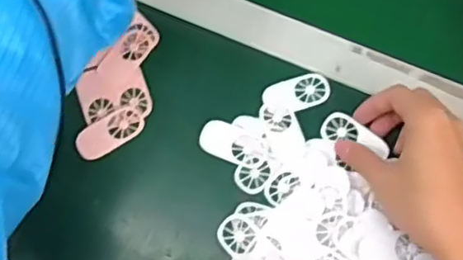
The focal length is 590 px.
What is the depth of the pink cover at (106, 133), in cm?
50.2
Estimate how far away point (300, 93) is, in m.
0.513
